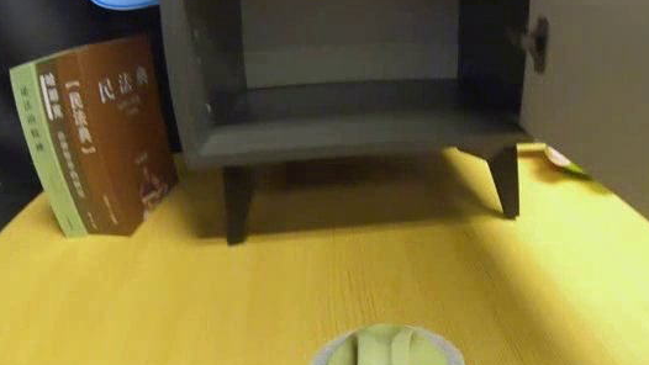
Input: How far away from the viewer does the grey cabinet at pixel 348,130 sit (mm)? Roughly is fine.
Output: Approximately 402 millimetres.
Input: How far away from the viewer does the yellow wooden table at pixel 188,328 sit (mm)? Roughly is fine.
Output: Approximately 329 millimetres.
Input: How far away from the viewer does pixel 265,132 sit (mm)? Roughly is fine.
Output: Approximately 418 millimetres.
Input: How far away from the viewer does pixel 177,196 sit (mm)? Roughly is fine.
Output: Approximately 575 millimetres.
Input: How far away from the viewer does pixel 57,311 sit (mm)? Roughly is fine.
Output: Approximately 351 millimetres.
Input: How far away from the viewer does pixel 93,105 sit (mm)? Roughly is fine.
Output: Approximately 417 millimetres.
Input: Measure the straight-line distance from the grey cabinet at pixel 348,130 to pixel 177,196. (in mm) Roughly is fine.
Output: Approximately 316 millimetres.
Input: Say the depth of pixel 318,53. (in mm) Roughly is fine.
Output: Approximately 596 millimetres.
